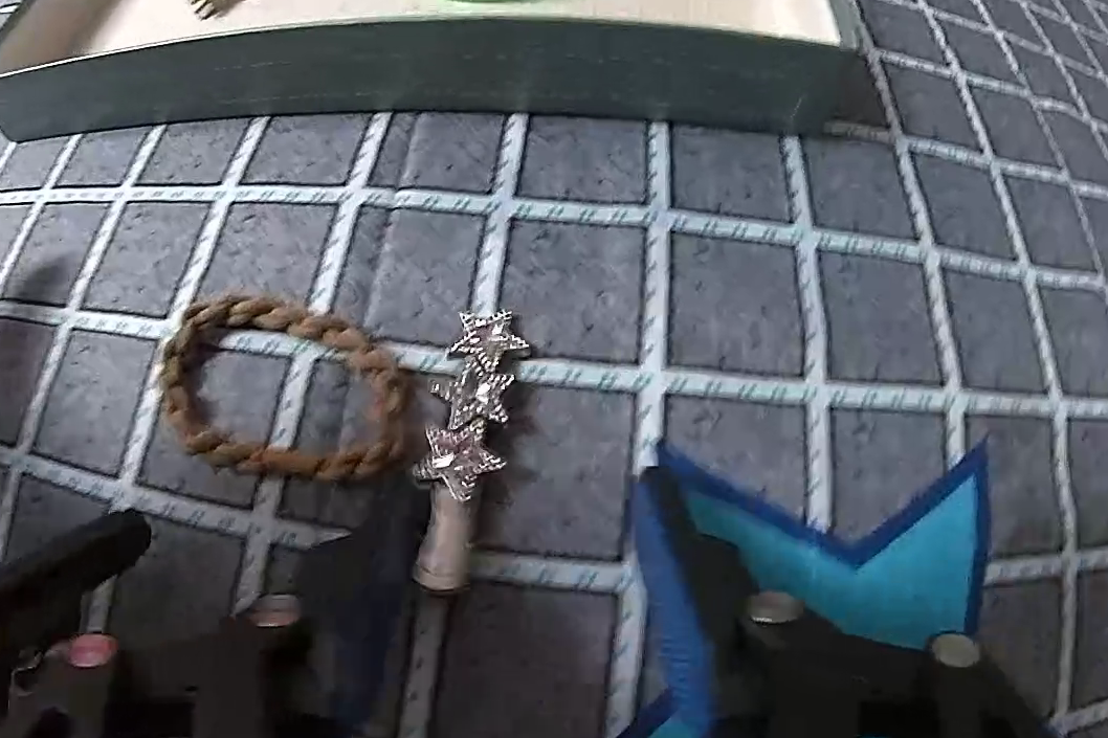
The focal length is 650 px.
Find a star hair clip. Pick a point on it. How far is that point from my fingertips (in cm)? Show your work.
Where the fingertips would meet: at (525, 504), depth ~ 12.9 cm
Star hair clip: at (459, 454), depth ~ 12.8 cm
Forward = object depth - fingertip depth = 12.8 - 12.9 = -0.1 cm
Right of the fingertips ~ -1.3 cm
Down from the fingertips ~ -1.1 cm
Distance = sqrt(forward**2 + right**2 + down**2) = sqrt((-0.1)**2 + (-1.3)**2 + (-1.1)**2) = 1.7 cm
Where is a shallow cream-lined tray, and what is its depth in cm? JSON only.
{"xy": [92, 39], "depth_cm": 20.5}
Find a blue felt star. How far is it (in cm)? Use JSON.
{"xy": [901, 587], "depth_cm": 11.6}
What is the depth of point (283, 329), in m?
0.147
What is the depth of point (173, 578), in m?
0.121
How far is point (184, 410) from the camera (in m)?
0.135
